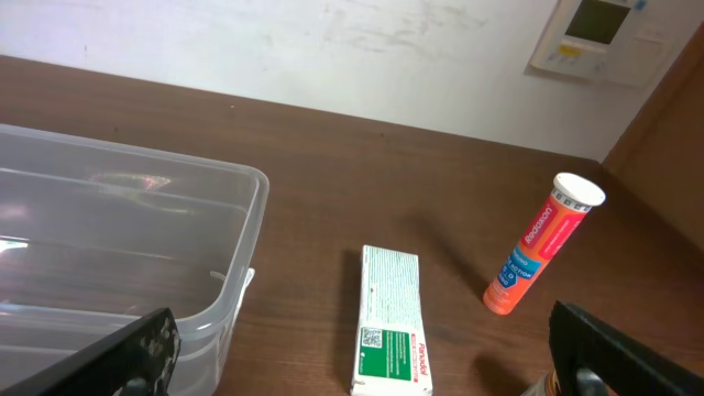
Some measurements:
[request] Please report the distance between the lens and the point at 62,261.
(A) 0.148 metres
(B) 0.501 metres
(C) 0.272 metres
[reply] C
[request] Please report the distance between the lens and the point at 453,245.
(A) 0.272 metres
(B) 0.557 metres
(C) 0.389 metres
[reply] C
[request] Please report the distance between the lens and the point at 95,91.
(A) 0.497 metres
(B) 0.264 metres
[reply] A
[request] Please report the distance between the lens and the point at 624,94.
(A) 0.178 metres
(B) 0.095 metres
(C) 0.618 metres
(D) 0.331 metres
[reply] C
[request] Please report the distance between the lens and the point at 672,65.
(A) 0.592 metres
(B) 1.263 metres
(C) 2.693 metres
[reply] A
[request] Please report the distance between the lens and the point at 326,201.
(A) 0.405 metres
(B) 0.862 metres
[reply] A
